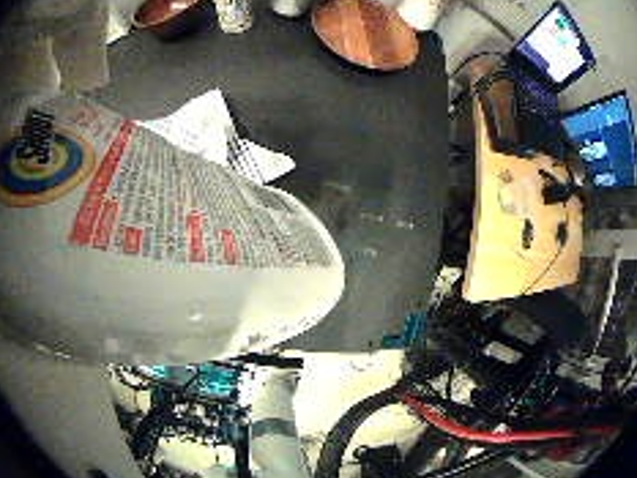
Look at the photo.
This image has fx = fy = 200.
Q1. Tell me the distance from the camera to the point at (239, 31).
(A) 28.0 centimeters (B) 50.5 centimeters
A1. (A)

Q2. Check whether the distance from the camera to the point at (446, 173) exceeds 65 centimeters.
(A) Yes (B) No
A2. (B)

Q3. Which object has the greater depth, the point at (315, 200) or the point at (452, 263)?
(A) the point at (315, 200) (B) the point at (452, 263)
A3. (B)

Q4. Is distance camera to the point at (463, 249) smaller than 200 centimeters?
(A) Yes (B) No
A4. (A)

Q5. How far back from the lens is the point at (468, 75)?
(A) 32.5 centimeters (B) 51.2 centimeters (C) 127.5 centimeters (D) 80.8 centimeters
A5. (B)

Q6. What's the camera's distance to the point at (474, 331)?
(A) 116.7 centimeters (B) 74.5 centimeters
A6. (A)

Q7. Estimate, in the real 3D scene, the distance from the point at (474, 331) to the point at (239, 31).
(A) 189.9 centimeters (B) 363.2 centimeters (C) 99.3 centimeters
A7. (A)

